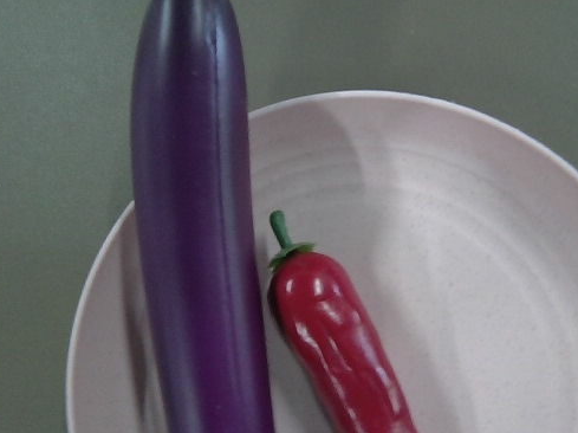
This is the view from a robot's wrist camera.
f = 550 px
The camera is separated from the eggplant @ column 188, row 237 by 18 centimeters.
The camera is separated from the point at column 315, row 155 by 23 centimeters.
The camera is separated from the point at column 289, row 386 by 22 centimeters.
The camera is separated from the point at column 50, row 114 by 28 centimeters.
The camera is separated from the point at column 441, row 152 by 21 centimeters.
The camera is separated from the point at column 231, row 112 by 18 centimeters.
